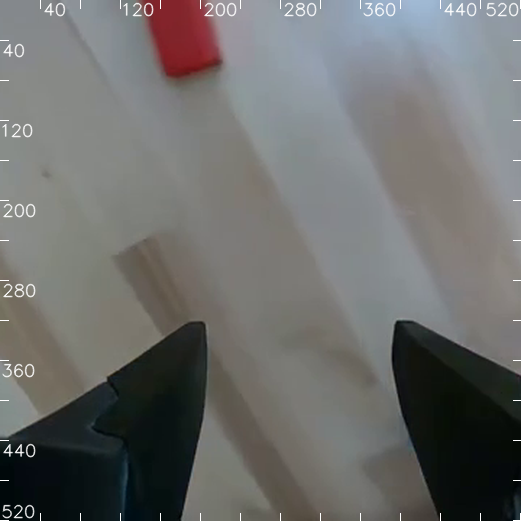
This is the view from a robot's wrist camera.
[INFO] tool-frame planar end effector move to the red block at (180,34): left 39 mm and up 75 mm
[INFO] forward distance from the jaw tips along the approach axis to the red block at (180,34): 110 mm
